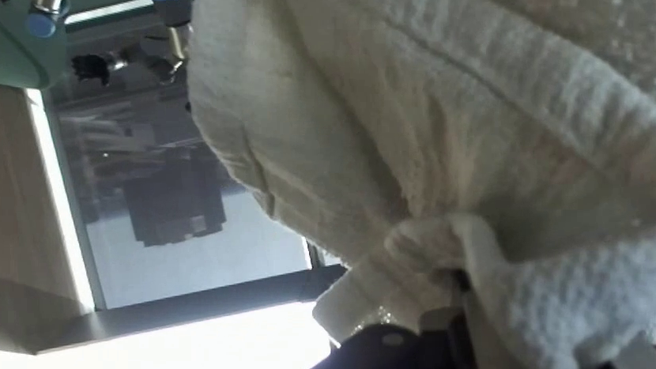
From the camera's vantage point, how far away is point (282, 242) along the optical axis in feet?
12.246

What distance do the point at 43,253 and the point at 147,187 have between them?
70.8 centimetres

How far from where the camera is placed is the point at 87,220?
389.9 cm

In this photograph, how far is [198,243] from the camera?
380.3cm

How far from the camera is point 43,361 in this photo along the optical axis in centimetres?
314.2

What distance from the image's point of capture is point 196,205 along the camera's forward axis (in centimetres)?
380.5

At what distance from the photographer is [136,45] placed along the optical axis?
2.207 m

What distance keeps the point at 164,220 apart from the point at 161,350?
96.5 centimetres

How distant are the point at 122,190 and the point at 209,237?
0.630 metres

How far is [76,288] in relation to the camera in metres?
3.637

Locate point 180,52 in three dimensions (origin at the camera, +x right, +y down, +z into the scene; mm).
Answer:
(-391, -353, 1646)

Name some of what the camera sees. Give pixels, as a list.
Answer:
- towel [442,112]

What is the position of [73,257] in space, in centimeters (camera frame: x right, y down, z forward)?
(-153.2, 45.3, 370.6)

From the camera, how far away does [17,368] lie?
293.3 centimetres

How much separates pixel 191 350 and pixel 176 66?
5.157ft
